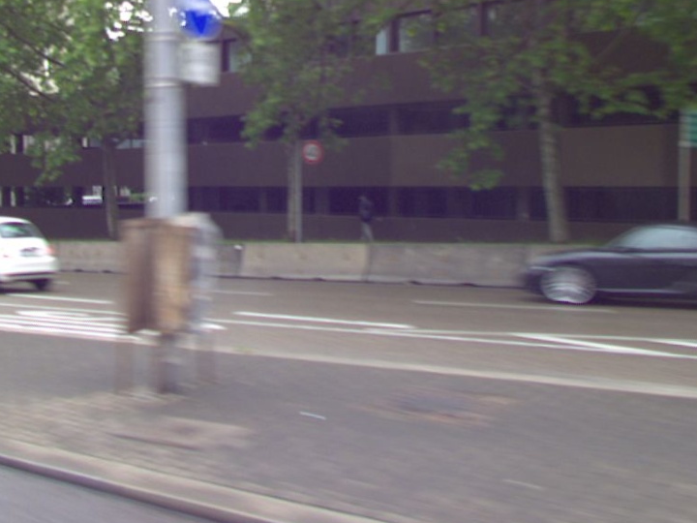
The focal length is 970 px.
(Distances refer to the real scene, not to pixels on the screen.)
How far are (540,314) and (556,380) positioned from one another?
636cm

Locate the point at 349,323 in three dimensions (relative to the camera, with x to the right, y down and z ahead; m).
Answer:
(-0.01, 0.80, 13.33)

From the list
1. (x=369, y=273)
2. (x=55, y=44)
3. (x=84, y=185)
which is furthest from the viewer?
(x=84, y=185)

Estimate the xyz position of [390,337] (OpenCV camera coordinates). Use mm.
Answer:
(463, 869, 11636)

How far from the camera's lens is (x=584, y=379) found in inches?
326

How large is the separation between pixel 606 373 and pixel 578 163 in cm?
2027

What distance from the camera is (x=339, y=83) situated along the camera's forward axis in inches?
1091

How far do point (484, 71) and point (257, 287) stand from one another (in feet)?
27.4

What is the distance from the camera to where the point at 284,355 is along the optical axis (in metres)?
9.73

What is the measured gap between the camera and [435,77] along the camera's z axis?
3069 centimetres

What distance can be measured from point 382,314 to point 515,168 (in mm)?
15812

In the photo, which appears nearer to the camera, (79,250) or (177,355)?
(177,355)

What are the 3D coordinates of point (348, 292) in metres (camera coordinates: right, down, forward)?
(-0.04, 0.57, 18.96)

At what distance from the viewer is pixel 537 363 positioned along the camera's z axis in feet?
30.4

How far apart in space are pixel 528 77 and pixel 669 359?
50.0 feet

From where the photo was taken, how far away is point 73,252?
59.3ft

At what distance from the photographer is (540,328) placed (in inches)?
489

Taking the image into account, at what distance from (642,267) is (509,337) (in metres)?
4.43

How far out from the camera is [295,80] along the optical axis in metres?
26.7

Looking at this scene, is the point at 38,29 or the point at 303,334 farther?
the point at 38,29

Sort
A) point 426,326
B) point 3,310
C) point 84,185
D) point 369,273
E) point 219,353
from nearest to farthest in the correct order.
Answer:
point 219,353
point 426,326
point 3,310
point 369,273
point 84,185

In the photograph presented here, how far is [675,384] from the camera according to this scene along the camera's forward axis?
8048 millimetres

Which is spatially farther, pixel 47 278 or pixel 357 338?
pixel 47 278
